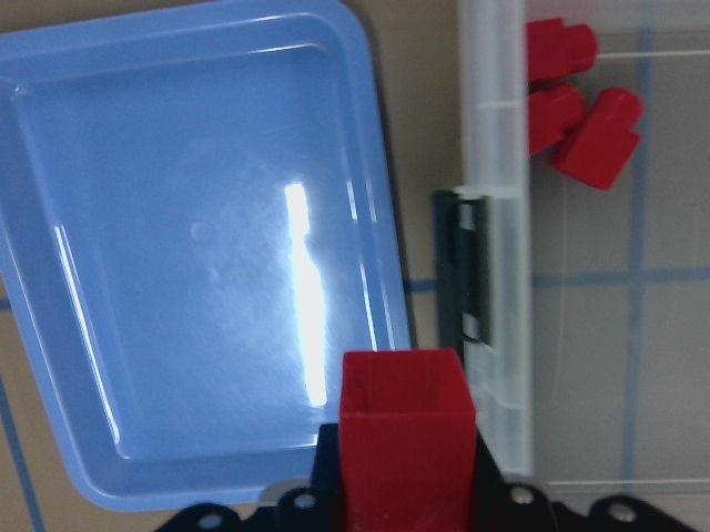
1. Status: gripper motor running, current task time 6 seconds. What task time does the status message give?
The status message gives a task time of 6 seconds.
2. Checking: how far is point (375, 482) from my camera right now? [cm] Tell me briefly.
Somewhere near 11.7 cm.
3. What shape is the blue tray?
It is a rectangle with rounded corners.
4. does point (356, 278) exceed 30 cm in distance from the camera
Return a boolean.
True
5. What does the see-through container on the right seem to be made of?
It seems to be made of clear plastic.
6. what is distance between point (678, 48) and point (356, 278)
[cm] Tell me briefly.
About 24.8 cm.
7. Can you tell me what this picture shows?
A gripper holds a red block near a blue tray and a clear container with more red blocks in it, all on a tan surface with blue lines.
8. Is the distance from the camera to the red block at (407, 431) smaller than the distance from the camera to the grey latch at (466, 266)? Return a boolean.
True
